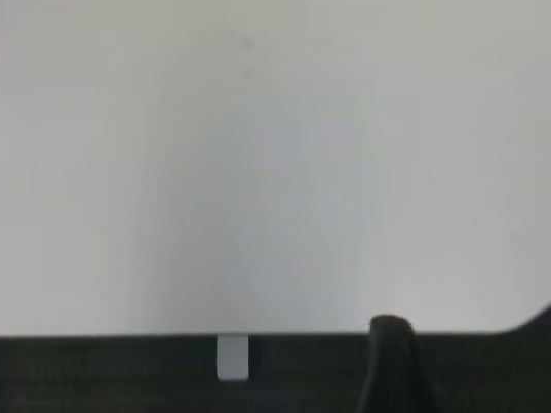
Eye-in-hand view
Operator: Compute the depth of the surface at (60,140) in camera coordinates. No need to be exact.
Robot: roughly 51 centimetres
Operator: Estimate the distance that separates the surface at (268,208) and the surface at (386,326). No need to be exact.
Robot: roughly 37 centimetres
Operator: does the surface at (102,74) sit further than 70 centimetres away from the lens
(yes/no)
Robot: no
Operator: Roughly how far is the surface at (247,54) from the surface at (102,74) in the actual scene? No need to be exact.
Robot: roughly 12 centimetres
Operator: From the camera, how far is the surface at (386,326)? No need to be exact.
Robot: roughly 12 centimetres
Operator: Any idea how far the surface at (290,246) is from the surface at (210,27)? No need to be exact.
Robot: roughly 20 centimetres
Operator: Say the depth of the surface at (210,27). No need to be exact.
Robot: roughly 53 centimetres
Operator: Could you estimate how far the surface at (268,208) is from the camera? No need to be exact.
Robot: roughly 48 centimetres
